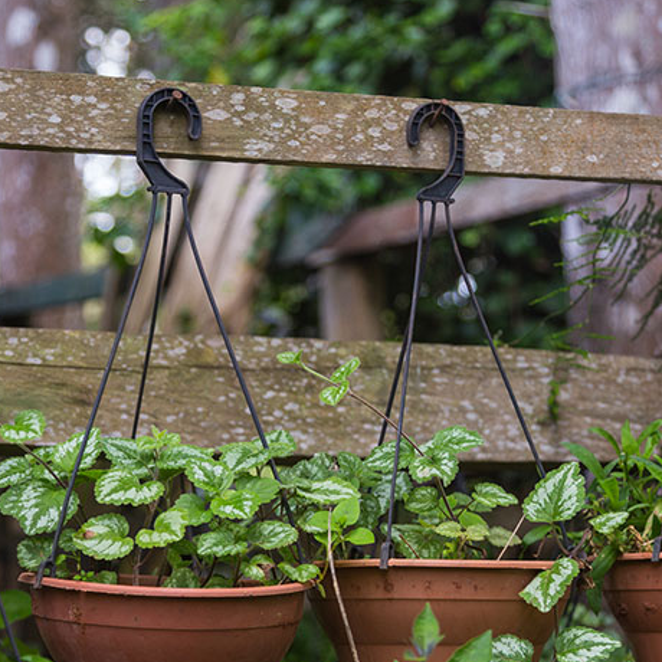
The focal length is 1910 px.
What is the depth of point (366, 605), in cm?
170.7
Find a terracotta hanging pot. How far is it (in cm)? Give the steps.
Position in the image: (166, 655)
Endpoints: (48, 652), (281, 658)
Size in the image = √((281 − 48)² + (658 − 652)²) = 233 px
Actual size ≈ 19.9 cm
Distance from the camera = focal length × actual size ÷ size in the image = 1910 × 19.9 ÷ 233 = 163.1 cm
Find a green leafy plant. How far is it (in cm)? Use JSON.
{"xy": [157, 504], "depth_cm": 177.3}
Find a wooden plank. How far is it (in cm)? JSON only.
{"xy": [213, 390], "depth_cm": 203.8}
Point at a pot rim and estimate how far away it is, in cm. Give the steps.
Position in the image: (167, 592)
Endpoints: (17, 577), (311, 586)
Size in the image = √((311 − 17)² + (586 − 577)²) = 294 px
Actual size ≈ 24.9 cm
Distance from the camera = focal length × actual size ÷ size in the image = 1910 × 24.9 ÷ 294 = 161.8 cm
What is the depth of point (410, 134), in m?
1.859
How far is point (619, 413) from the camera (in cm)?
212.8
